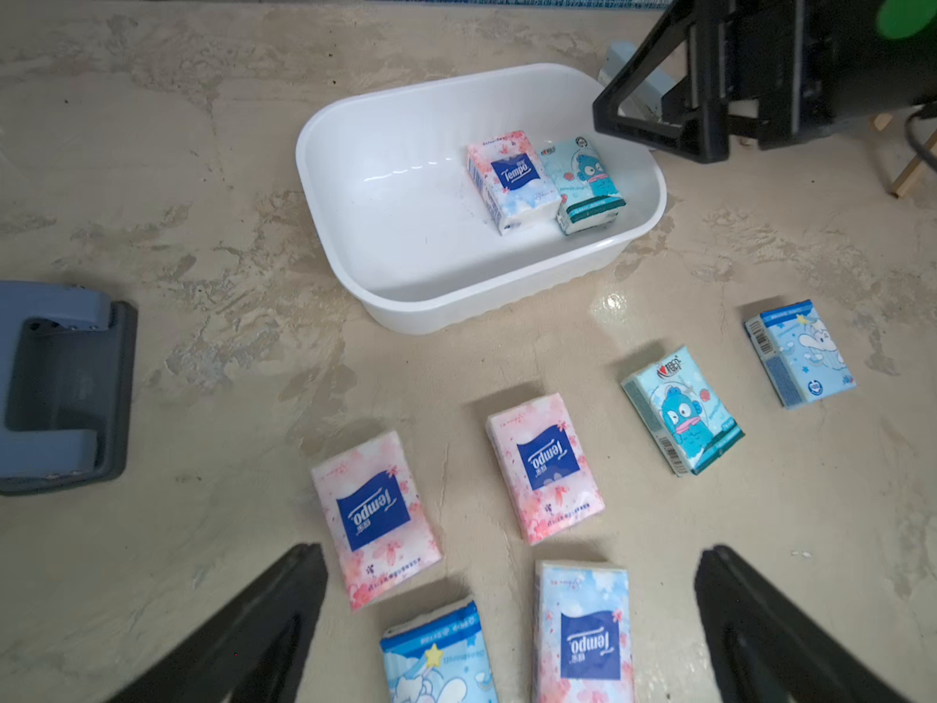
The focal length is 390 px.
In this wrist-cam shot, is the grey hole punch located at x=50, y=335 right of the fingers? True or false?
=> false
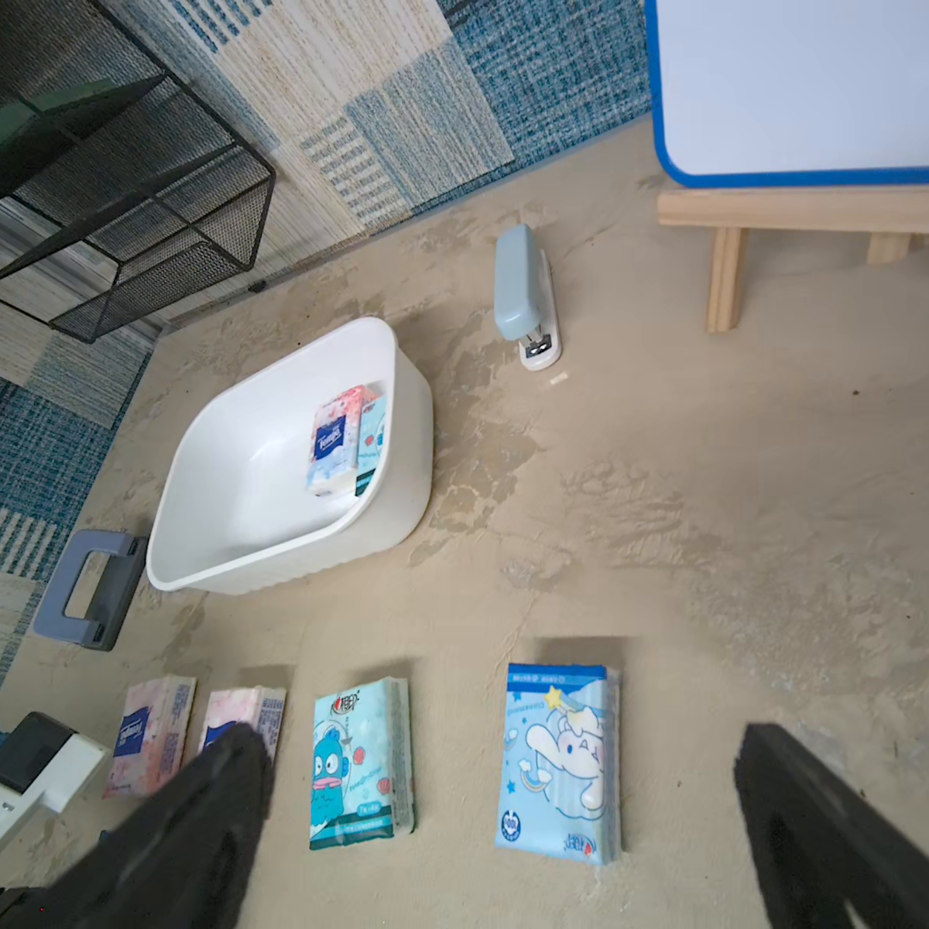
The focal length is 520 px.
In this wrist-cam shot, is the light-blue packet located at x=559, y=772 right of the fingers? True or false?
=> true
